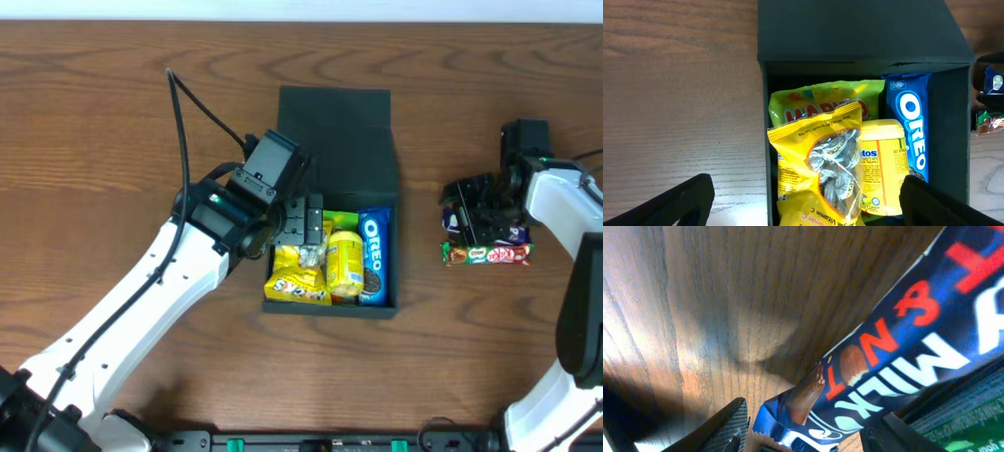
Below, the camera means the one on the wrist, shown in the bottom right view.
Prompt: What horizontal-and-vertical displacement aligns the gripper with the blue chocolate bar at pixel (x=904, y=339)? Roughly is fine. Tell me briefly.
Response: 2 cm to the right and 5 cm up, roughly.

